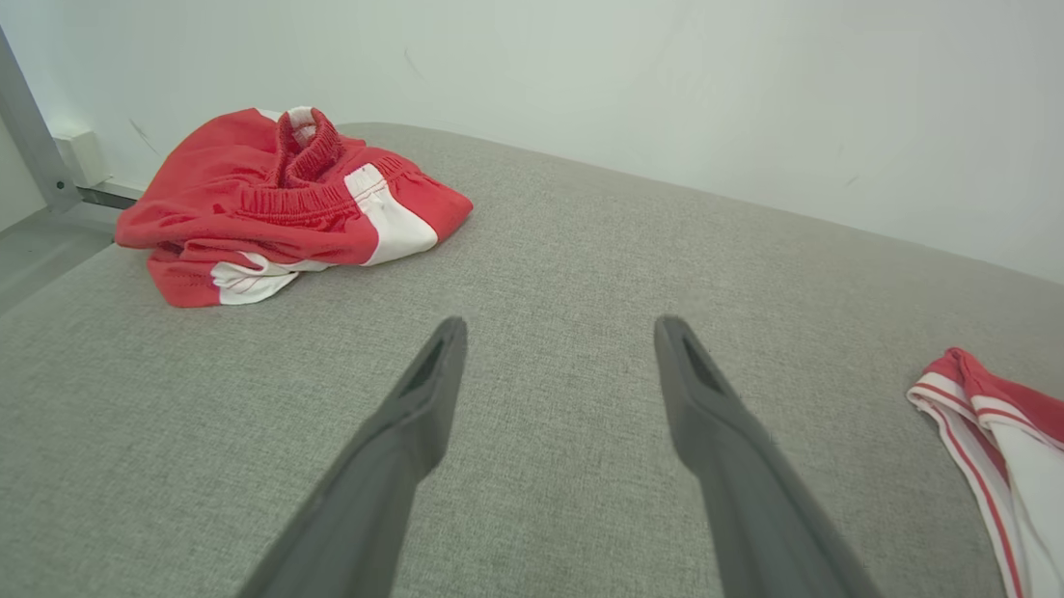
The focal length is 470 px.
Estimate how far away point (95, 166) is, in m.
0.770
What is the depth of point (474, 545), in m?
0.186
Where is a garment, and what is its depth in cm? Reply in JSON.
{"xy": [278, 200], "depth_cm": 26.6}
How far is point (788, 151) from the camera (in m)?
0.594
